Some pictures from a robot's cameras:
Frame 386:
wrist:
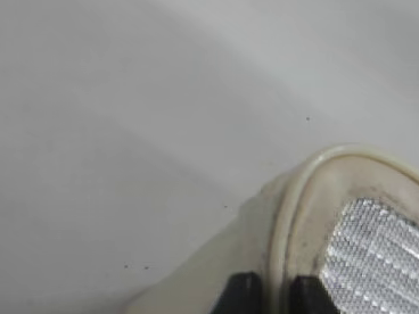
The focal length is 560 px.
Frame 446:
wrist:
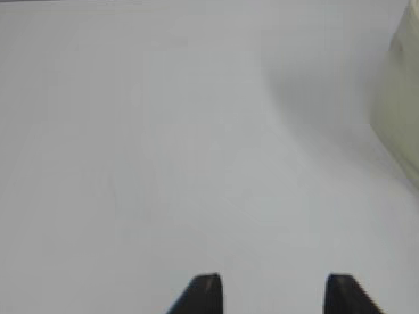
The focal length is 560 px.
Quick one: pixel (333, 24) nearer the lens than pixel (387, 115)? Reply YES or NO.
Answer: NO
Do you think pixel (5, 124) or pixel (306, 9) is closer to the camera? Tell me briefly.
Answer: The closer one is pixel (5, 124).
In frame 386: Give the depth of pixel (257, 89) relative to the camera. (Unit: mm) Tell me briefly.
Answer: Roughly 276 mm from the viewpoint.
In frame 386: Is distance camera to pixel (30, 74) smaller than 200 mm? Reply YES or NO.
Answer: NO
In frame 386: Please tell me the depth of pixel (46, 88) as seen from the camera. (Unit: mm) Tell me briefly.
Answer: It's 247 mm away.
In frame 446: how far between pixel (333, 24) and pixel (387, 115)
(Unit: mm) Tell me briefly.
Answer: My estimate is 201 mm.
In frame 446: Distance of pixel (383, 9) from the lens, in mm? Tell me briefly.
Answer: About 690 mm.
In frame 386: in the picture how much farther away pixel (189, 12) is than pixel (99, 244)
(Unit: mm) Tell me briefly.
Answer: Pixel (189, 12) is 43 mm farther back.
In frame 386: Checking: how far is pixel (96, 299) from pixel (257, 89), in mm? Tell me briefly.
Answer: 123 mm or so.
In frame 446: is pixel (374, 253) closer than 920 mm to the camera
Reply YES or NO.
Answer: YES
